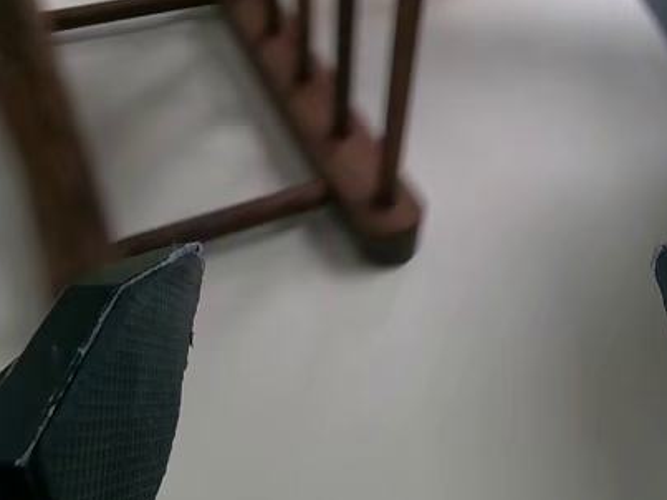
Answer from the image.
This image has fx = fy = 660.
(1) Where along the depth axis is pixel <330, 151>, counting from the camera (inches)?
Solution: 9.2 in.
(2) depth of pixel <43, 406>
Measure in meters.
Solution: 0.063 m.
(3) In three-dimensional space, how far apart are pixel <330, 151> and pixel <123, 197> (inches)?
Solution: 3.0 in.
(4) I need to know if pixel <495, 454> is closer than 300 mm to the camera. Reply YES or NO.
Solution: YES.
